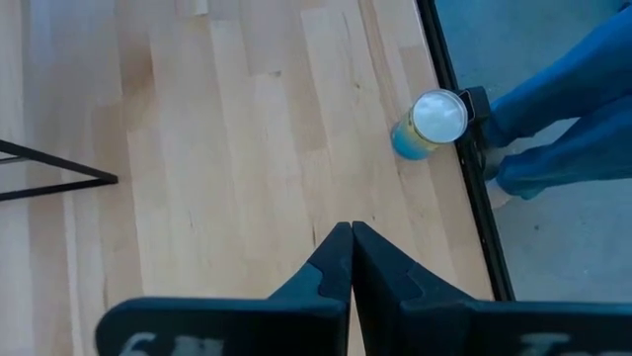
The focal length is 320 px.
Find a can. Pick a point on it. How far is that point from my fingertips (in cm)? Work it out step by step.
Where the fingertips would meet: at (348, 237), depth: about 11.0 cm
Can: at (431, 127), depth: about 37.6 cm
Forward = object depth - fingertip depth = 37.6 - 11.0 = 26.6 cm
Right of the fingertips: about 12.2 cm
Down from the fingertips: about -8.3 cm
Straight-line distance = sqrt(forward^2 + right^2 + down^2) = sqrt(26.6^2 + 12.2^2 + (-8.3)^2) = 30.4 cm
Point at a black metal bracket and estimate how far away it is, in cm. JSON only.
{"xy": [23, 154], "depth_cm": 29.9}
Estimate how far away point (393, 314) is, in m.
0.062
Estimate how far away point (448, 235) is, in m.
0.456
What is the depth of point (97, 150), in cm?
45.3
